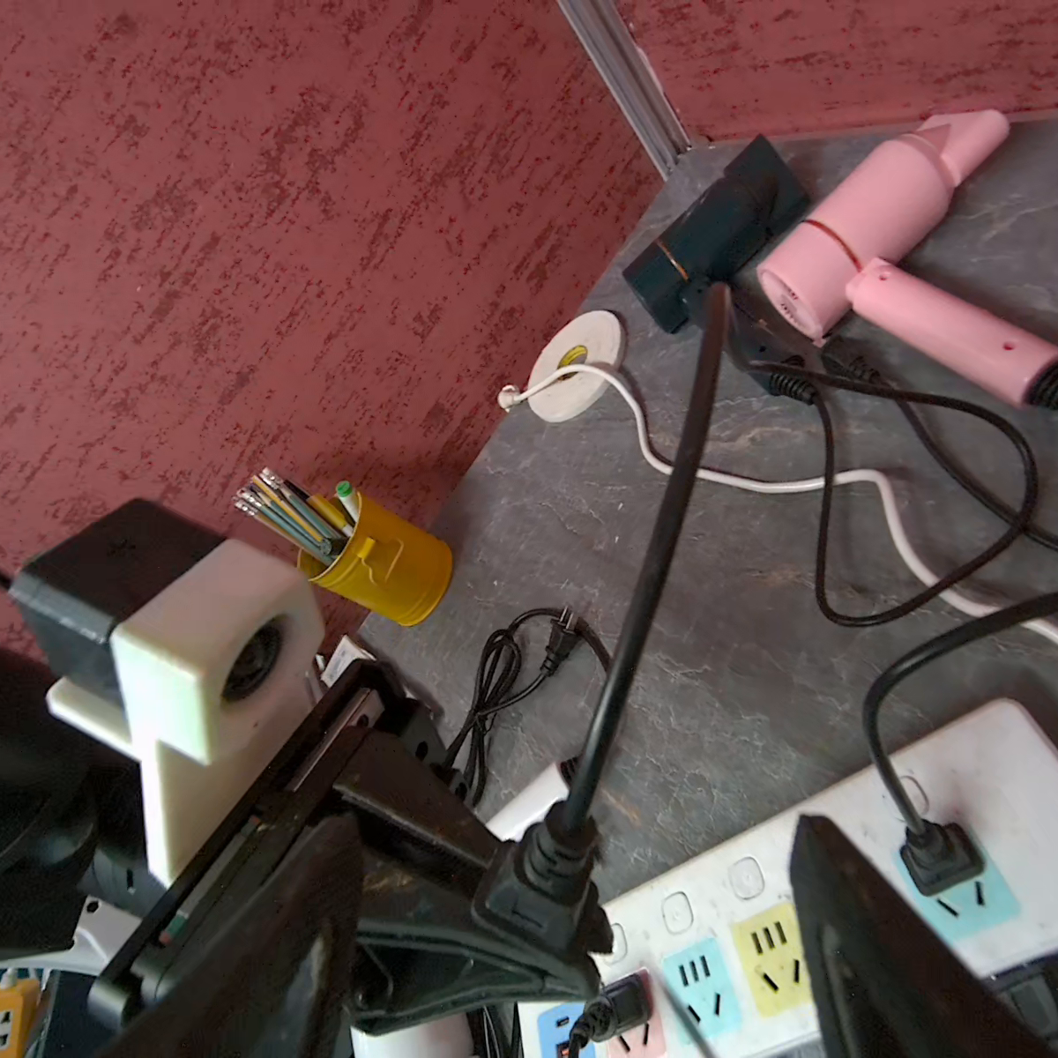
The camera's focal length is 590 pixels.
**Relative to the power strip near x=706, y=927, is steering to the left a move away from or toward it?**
away from

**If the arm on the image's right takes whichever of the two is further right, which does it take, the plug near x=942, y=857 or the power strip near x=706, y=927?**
the plug

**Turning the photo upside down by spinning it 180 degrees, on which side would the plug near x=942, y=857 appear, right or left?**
left

